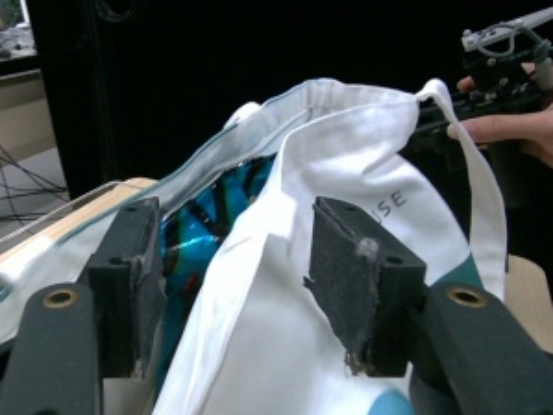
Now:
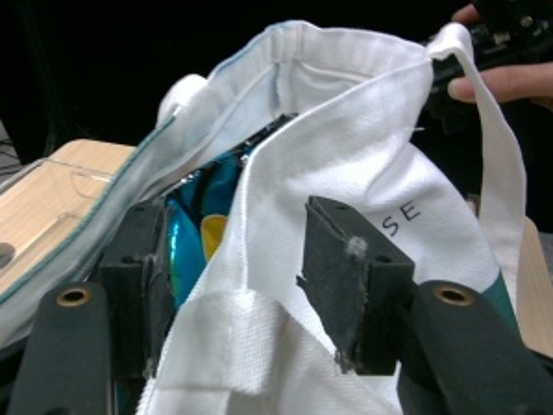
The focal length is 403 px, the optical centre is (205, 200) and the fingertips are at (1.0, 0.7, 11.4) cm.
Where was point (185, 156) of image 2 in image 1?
[241, 156]
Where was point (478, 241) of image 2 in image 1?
[450, 227]
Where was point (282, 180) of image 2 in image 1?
[306, 161]
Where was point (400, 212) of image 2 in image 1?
[391, 198]
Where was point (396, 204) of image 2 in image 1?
[388, 191]
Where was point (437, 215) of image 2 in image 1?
[419, 204]
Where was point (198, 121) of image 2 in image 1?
[252, 132]
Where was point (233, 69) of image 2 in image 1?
[279, 104]
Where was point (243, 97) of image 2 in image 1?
[283, 128]
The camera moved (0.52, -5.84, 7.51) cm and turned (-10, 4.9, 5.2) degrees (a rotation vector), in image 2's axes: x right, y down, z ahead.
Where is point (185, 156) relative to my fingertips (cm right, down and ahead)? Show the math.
Match in image 1: (241, 156)
Lens distortion: small
Corrected for the turn = (241, 156) rotated by (10, -4.9, -5.2) degrees = (200, 81)
Shift in y = 81 - 156 = -75 px
Pixels from centre = 81 - 200 = -119 px
Depth = (focal length * move down - pixels from centre * move ahead) / shift = (403 * (-5.84) - (-119) * 7.51) / (-75) = (-2353.52 - (-893.69)) / (-75) = -1459.83 / (-75) = 19.5 cm
Right of the camera = (x - centre x) * depth / focal length = (185 - 205) * 19.5 / 403 = -1.0 cm
Down from the camera = (y - centre y) * depth / focal length = (156 - 200) * 19.5 / 403 = -2.1 cm
From the fingertips = (right, down, depth) - fingertips = (-1.0, -2.1, 19.5) - (1.0, 0.7, 11.4) = (-2.0, -2.8, 8.1) cm
Would the fingertips close on that exact spot? no
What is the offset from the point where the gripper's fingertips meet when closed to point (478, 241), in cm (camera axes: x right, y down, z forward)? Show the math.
Match in image 1: (450, 227)
Lens distortion: small
Corrected for the turn = (450, 227) rotated by (10, -4.9, -5.2) degrees = (405, 137)
Shift in y = 137 - 241 = -104 px
Pixels from centre = 137 - 200 = -63 px
Depth = (focal length * move down - pixels from centre * move ahead) / shift = (403 * (-5.84) - (-63) * 7.51) / (-104) = (-2353.52 - (-473.13)) / (-104) = -1880.39 / (-104) = 18.1 cm
Right of the camera ≈ 12.4 cm
Down from the camera ≈ 1.9 cm
From the fingertips = (right, down, depth) - fingertips = (12.4, 1.9, 18.1) - (1.0, 0.7, 11.4) = (11.4, 1.2, 6.7) cm
Would the fingertips close on that exact spot? no
